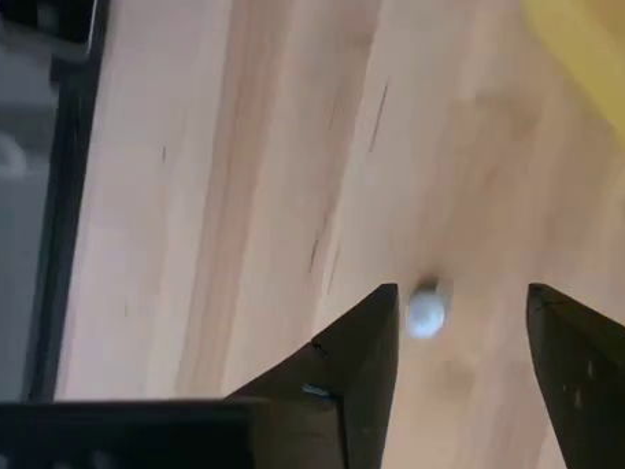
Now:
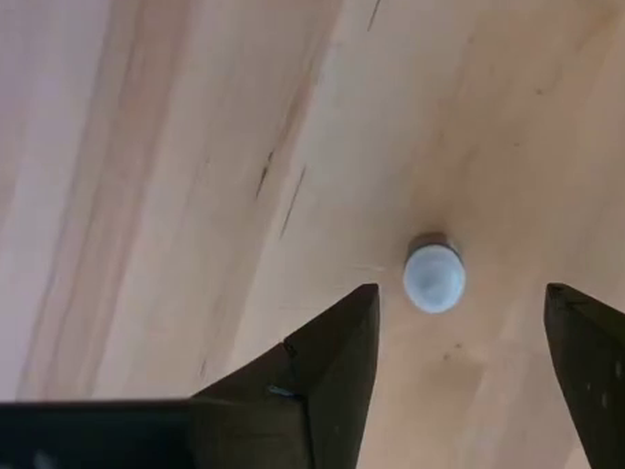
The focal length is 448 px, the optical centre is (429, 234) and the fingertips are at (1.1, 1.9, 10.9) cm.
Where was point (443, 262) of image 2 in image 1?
[430, 304]
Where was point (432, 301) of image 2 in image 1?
[423, 331]
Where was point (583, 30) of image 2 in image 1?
[517, 127]
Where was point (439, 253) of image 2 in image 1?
[427, 297]
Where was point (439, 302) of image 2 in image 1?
[428, 332]
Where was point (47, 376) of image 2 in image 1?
[191, 384]
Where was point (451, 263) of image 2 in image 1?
[433, 305]
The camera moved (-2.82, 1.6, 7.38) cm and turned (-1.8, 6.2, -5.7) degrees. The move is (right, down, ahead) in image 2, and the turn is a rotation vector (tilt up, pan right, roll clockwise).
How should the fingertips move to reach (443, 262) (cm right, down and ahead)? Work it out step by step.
In image 1: (430, 304)
Lens distortion: small
With the camera's turn undone = (430, 304) rotated by (1.8, -6.2, 5.7) degrees = (375, 287)
Shift in x = 375 - 443 = -68 px
Pixels from centre = 375 - 429 = -54 px
Depth = (focal length · move right - pixels from centre · move ahead) / shift = (448 · (-2.82) - (-54) · 7.38) / (-68) = (-1263.36 - (-398.52)) / (-68) = -864.84 / (-68) = 12.7 cm
Right of the camera = (x - centre x) · depth / focal length = (443 - 429) · 12.7 / 448 = 0.4 cm
Down from the camera = (y - centre y) · depth / focal length = (262 - 234) · 12.7 / 448 = 0.8 cm
From the fingertips = (right, down, depth) - fingertips = (0.4, 0.8, 12.7) - (1.1, 1.9, 10.9) = (-0.7, -1.1, 1.8) cm
Between the fingers? no
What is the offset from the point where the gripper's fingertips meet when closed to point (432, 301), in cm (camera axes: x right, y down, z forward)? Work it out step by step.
In image 1: (423, 331)
Lens distortion: small
With the camera's turn undone = (423, 331) rotated by (1.8, -6.2, 5.7) degrees = (366, 314)
Shift in x = 366 - 432 = -66 px
Pixels from centre = 366 - 429 = -63 px
Depth = (focal length · move right - pixels from centre · move ahead) / shift = (448 · (-2.82) - (-63) · 7.38) / (-66) = (-1263.36 - (-464.94)) / (-66) = -798.42 / (-66) = 12.1 cm
Right of the camera = (x - centre x) · depth / focal length = (432 - 429) · 12.1 / 448 = 0.1 cm
Down from the camera = (y - centre y) · depth / focal length = (301 - 234) · 12.1 / 448 = 1.8 cm
From the fingertips = (right, down, depth) - fingertips = (0.1, 1.8, 12.1) - (1.1, 1.9, 10.9) = (-1.0, -0.1, 1.2) cm
Between the fingers? maybe
